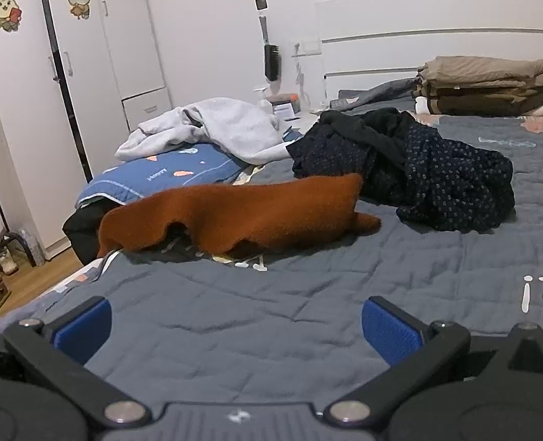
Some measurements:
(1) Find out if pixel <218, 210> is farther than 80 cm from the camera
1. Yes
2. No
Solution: 2
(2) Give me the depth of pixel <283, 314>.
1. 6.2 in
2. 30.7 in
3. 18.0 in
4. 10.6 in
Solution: 3
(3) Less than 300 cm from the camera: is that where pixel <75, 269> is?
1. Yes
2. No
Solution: 1
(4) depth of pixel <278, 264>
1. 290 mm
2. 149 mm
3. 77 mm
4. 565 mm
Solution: 4
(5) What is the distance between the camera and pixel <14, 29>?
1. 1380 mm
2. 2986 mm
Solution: 1
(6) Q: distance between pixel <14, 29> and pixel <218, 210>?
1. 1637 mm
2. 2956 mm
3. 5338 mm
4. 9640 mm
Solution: 1
